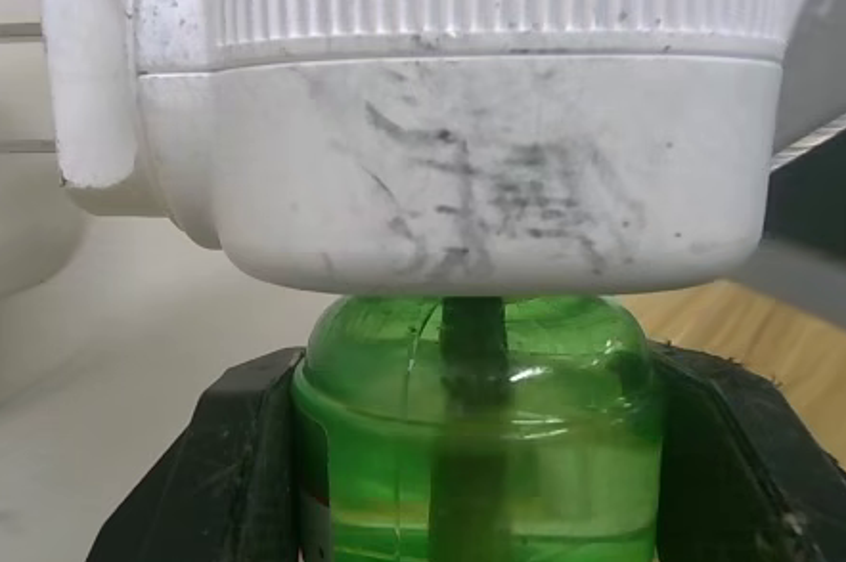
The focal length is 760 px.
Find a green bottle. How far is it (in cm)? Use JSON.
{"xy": [477, 438], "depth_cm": 6.9}
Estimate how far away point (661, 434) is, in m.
0.08
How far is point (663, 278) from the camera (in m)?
0.06
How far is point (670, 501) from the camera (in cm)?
8.0
